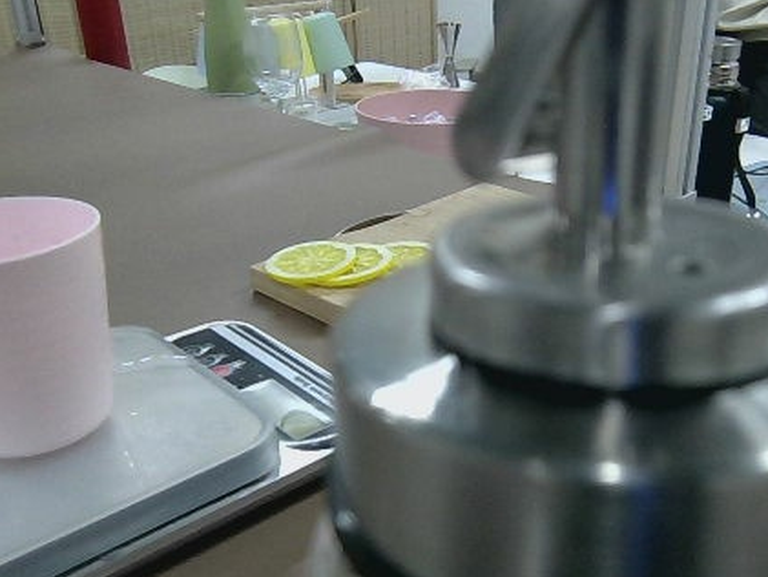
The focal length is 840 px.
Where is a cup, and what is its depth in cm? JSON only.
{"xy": [10, 320], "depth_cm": 28.9}
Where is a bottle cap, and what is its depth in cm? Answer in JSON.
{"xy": [622, 366], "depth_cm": 22.6}
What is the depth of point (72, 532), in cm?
29.3
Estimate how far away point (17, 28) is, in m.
1.377
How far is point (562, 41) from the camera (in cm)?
19.7
